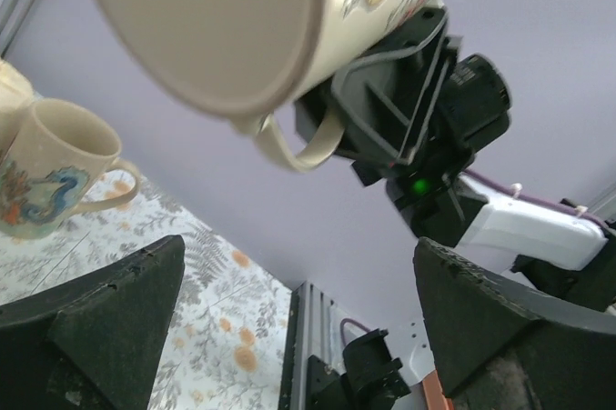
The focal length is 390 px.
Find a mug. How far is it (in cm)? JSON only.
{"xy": [65, 150], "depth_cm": 37.9}
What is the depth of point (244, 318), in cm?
60.4
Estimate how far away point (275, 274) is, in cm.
83.1
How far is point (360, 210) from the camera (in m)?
0.774
